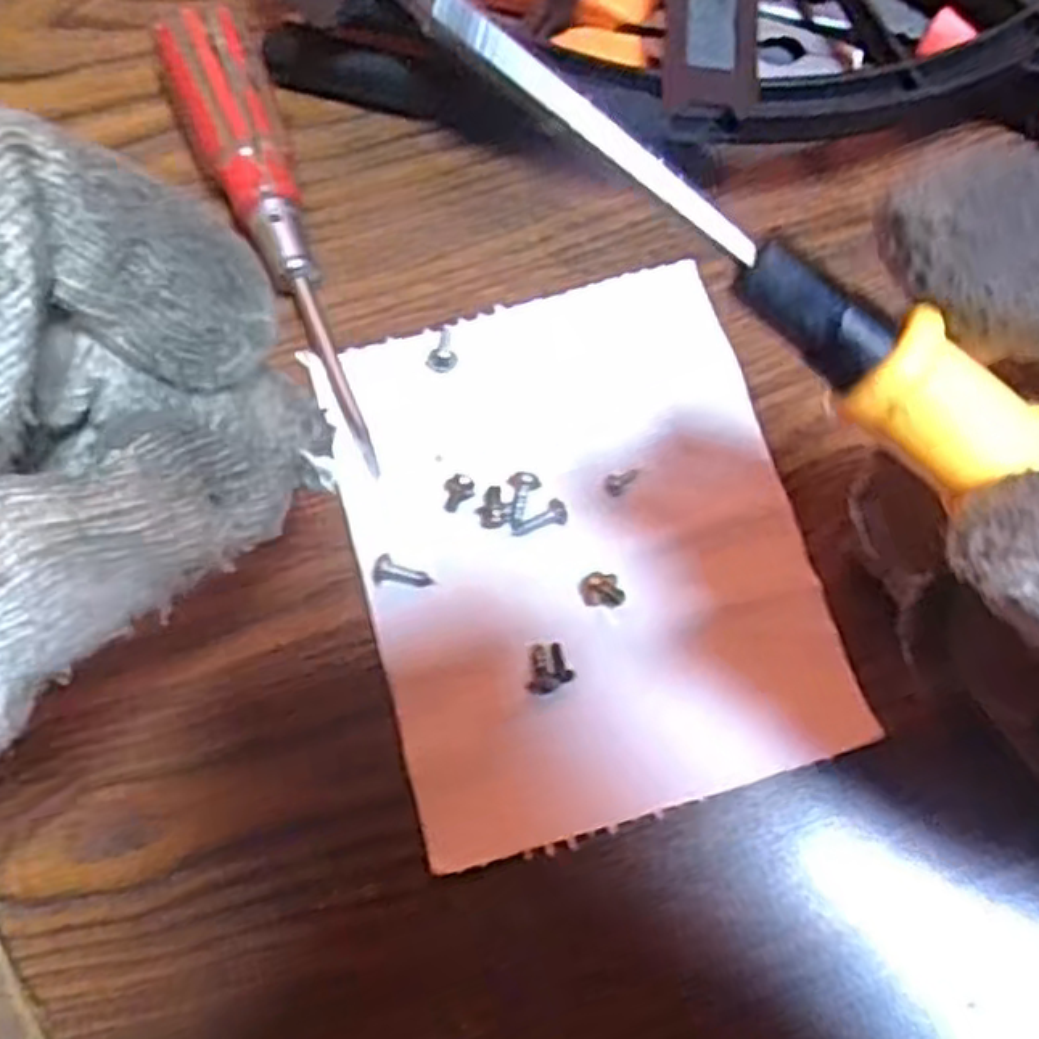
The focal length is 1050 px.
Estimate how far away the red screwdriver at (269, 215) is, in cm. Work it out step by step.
Edge pixels: (215, 3), (371, 475)
Actual span parallel to the image plane ≈ 12.8 cm
Span in pixels = sqrt((371 - 215)^2 + (475 - 3)^2) = 497 px
Distance from the camera = focal length * actual span / span in pixels = 1050 * 12.8 / 497 = 27.0 cm
